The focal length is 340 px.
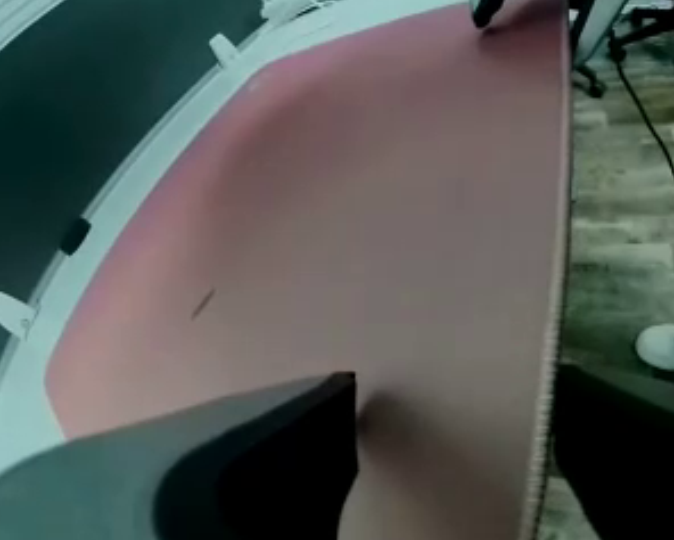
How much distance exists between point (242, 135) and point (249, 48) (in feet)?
1.353

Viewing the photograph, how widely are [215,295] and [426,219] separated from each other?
11.4 cm

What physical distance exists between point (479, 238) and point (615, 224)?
1.008 m

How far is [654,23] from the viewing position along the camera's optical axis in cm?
83.1

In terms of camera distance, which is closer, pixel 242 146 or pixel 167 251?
pixel 167 251

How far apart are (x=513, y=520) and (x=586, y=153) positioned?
125.9 centimetres

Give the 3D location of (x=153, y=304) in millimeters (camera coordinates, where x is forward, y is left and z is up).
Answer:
(184, 96, -19)

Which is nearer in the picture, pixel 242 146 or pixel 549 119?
pixel 549 119

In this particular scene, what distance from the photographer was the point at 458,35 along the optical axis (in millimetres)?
161

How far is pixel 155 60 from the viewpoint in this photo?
50.0 centimetres

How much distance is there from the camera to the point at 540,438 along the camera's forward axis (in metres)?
0.076

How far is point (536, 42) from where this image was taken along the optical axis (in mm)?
121

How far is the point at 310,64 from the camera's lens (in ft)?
1.077

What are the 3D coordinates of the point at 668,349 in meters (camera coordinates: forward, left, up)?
(0.544, -0.710, -0.219)

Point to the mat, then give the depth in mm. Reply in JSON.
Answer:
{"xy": [372, 181], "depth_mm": 138}

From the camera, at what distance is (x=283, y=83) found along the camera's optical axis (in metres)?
0.335

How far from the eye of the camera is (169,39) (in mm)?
505

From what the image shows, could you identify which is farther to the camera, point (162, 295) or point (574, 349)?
point (574, 349)
